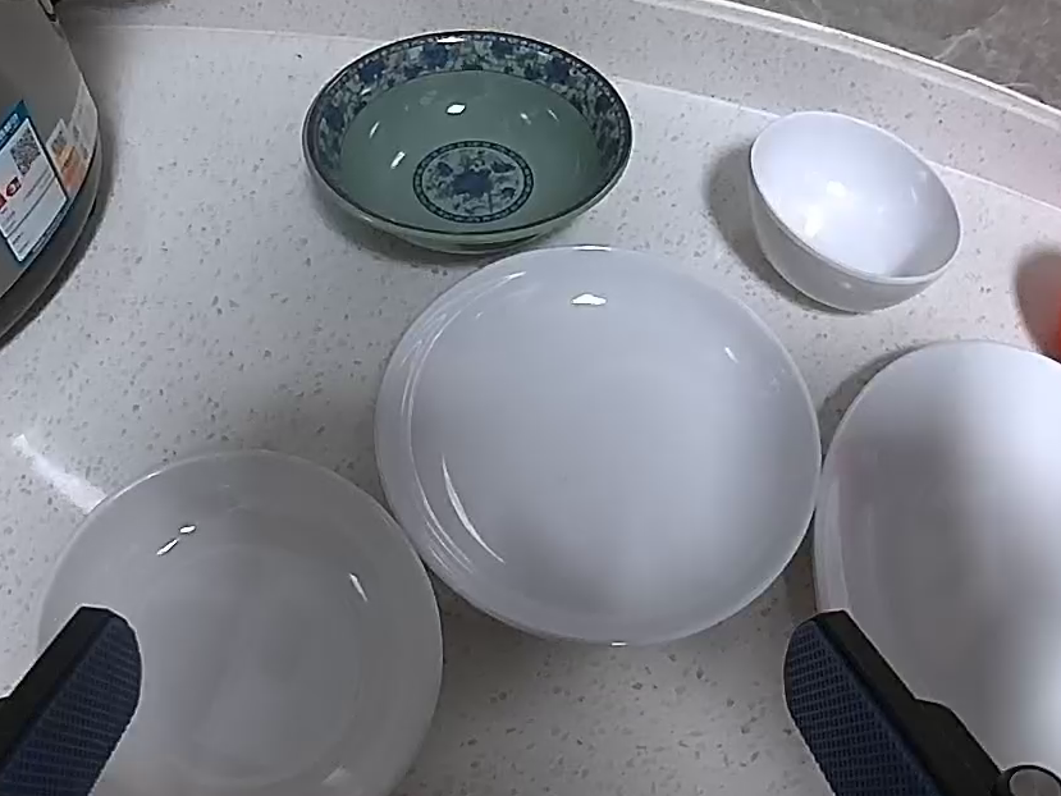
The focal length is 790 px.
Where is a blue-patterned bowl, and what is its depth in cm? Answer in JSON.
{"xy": [467, 158], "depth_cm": 43.6}
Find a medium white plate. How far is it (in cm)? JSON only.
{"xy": [595, 445], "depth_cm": 35.1}
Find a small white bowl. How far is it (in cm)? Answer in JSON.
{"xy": [855, 206], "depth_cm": 42.8}
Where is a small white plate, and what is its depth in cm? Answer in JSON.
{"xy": [242, 649], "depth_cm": 29.1}
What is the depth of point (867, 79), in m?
0.48
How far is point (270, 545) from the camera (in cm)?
30.7
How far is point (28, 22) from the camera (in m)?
0.31
